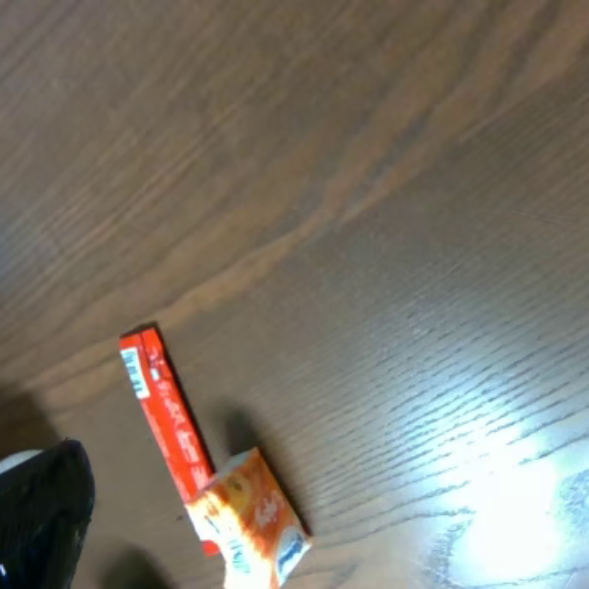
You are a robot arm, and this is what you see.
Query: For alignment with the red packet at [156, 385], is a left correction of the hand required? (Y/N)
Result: Y
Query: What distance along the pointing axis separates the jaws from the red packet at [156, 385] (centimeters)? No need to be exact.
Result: approximately 21 cm
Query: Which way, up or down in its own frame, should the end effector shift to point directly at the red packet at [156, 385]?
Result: down
